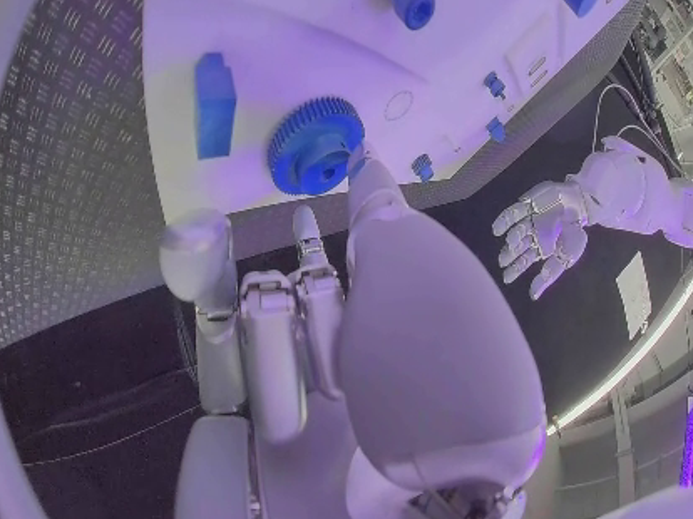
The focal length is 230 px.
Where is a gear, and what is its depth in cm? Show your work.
Position in the image: (318, 146)
Opposite edges: (276, 186), (353, 109)
Size in the image = sqrt((353 - 276)**2 + (186 - 109)**2) = 109 px
True size ~ 5.7 cm
Depth = focal length * true size / size in the image = 230 * 5.7 / 109 = 12.0 cm
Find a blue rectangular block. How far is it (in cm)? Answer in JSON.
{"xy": [216, 101], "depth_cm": 5.3}
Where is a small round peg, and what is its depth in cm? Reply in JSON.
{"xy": [412, 0], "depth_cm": 5.7}
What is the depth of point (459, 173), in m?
0.39
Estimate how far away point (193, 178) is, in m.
0.10
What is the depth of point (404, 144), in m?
0.20
